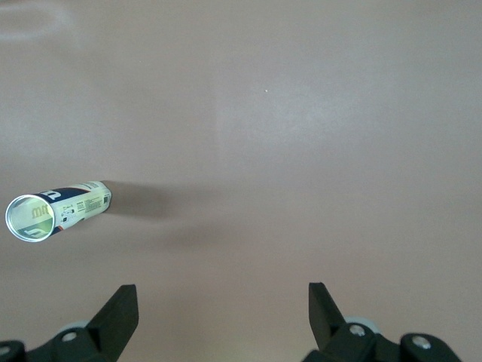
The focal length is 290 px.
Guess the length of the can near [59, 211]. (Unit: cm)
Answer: Best guess, 20.4 centimeters.
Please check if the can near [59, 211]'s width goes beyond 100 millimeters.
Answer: No.
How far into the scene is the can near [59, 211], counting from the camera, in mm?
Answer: The depth is 460 millimeters.
